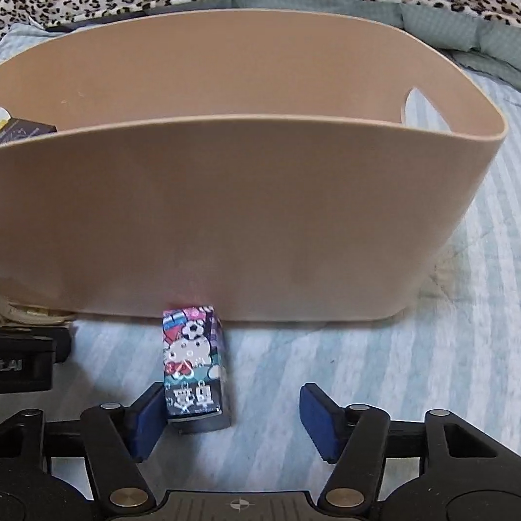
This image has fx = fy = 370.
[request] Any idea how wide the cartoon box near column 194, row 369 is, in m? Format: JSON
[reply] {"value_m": 0.025}
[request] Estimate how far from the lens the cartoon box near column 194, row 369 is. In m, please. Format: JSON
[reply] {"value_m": 0.148}
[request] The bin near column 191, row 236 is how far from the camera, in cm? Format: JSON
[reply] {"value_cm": 12.8}
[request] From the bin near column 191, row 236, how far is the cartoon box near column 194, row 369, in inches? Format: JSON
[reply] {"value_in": 2.1}
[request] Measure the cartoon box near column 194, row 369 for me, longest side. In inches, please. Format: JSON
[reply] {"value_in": 2.2}
